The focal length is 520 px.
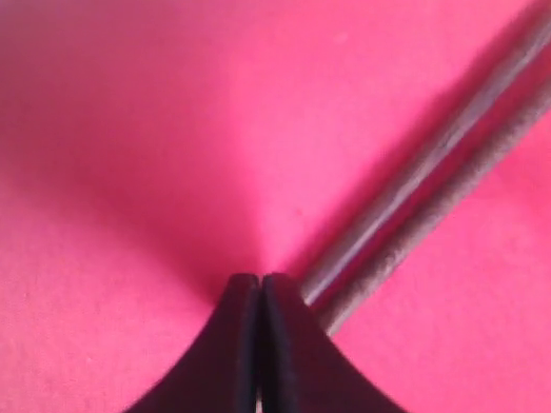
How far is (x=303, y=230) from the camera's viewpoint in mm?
134

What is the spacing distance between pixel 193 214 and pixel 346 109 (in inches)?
1.94

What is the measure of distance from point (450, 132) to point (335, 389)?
89 millimetres

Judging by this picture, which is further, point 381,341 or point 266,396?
point 381,341

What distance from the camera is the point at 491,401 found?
141 mm

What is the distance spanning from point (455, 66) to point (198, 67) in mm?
72

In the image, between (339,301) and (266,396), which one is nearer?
(266,396)

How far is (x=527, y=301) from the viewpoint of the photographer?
145 mm

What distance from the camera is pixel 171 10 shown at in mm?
130

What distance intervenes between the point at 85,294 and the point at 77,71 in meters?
0.054

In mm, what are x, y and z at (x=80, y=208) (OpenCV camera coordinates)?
(-46, 0, 123)

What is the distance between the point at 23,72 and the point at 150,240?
0.051 meters

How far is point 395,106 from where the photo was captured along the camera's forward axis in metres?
0.141

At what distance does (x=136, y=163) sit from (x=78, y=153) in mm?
14

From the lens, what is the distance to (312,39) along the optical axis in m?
0.137

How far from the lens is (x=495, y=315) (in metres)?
0.143

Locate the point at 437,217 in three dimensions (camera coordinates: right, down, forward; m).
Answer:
(0.042, 0.003, 0.136)

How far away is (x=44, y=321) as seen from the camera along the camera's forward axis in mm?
120

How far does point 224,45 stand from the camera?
0.132 metres

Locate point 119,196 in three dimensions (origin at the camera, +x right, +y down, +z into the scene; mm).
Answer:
(-38, -2, 125)
